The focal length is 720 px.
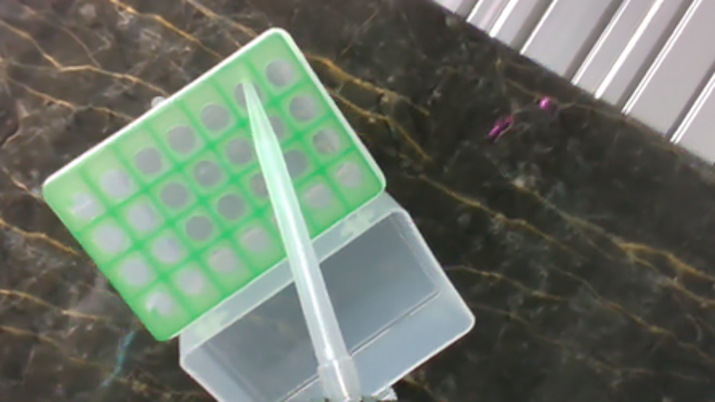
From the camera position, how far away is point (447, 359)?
18.71 inches

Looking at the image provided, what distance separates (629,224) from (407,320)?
0.524 ft

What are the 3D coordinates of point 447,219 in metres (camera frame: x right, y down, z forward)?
(0.058, 0.012, 0.463)

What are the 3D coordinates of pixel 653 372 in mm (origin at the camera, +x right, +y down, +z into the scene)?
(200, 116, 493)

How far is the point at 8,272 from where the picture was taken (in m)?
0.437

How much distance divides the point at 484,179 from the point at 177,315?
8.88 inches

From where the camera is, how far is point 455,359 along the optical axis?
47.6 cm

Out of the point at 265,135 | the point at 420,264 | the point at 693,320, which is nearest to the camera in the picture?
the point at 265,135

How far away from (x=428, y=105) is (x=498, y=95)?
46 mm

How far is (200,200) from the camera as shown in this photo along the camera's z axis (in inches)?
12.31

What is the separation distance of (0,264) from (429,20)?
0.298 meters

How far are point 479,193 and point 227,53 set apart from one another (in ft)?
0.587

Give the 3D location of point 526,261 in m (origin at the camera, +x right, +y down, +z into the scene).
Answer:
(0.110, 0.039, 0.473)

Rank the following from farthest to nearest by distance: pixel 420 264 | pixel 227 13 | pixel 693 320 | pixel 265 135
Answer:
pixel 693 320 > pixel 420 264 > pixel 227 13 > pixel 265 135

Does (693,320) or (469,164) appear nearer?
(469,164)

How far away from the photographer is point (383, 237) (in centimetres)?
45.6

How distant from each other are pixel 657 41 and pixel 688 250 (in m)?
0.139

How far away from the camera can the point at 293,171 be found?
12.32 inches

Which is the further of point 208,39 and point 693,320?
point 693,320

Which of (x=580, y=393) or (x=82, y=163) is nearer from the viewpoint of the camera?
(x=82, y=163)

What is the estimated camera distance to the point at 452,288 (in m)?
0.452

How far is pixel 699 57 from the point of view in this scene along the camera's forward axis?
1.545 feet

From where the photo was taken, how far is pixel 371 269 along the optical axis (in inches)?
18.03
